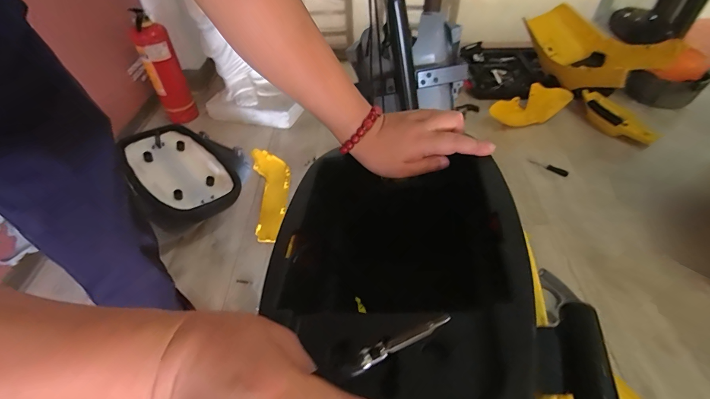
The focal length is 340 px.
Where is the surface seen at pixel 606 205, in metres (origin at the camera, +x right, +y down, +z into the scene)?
(0.888, 0.021, 1.202)

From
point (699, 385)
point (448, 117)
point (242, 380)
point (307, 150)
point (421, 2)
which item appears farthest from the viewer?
point (421, 2)

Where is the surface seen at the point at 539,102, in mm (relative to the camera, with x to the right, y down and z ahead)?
(808, -425, 1490)

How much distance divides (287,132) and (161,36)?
23.41 inches

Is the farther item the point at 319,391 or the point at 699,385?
the point at 699,385

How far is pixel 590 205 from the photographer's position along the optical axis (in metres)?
1.22

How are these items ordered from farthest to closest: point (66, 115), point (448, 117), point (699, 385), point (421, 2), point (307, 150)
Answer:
point (421, 2) → point (307, 150) → point (699, 385) → point (66, 115) → point (448, 117)

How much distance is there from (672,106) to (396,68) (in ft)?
5.14

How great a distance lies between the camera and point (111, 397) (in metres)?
0.20

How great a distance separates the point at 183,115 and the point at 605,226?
5.824 ft

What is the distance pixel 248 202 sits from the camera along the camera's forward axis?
3.996ft

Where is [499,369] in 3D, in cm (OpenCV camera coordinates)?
(9.2, 10.8, 21.7)

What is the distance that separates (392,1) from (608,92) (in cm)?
148.9

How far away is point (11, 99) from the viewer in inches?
14.56

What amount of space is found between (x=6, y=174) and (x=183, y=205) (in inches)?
24.03

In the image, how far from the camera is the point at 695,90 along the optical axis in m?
1.49

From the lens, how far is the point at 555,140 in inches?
60.18

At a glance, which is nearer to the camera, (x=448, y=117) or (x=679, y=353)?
(x=448, y=117)

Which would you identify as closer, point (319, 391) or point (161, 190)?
point (319, 391)

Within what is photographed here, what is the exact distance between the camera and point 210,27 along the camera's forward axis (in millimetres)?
1209

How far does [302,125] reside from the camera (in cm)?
149.3

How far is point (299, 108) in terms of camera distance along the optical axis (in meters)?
1.50
